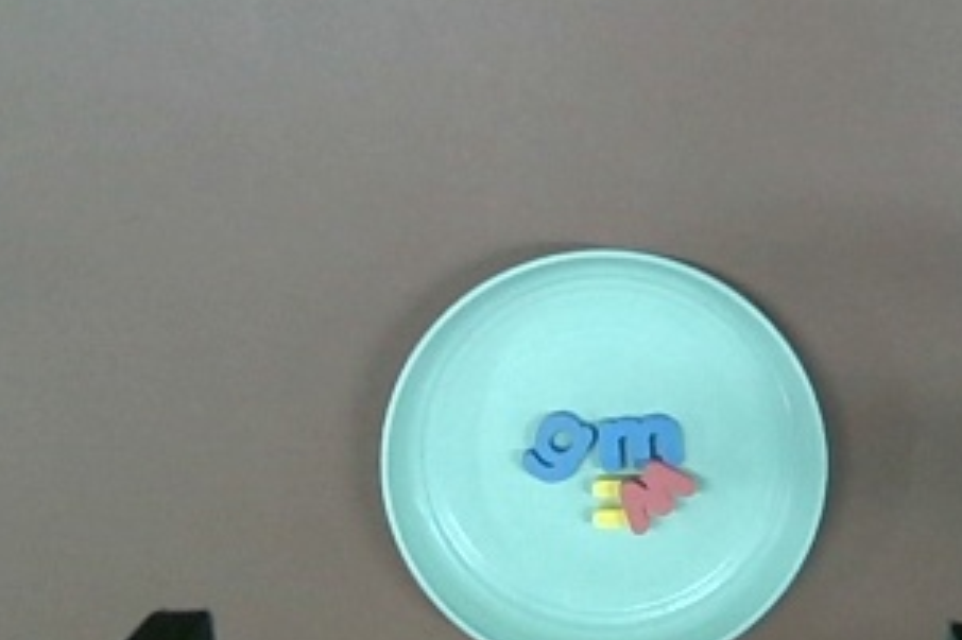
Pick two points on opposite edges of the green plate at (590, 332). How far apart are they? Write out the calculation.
Actual span ≈ 19.9 cm
Opposite edges: (383, 464), (826, 464)
Span in the image = 826 - 383 = 443 px
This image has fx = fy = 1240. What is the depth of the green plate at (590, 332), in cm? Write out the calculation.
Depth = focal length · actual span / span in the image = 1240 · 19.9 / 443 = 55.7 cm
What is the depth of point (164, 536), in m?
0.58
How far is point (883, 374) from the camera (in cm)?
57.5
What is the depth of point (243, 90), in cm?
55.4
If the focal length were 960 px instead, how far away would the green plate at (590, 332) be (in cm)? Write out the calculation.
Depth = focal length · actual span / span in the image = 960 · 19.9 / 443 = 43.1 cm
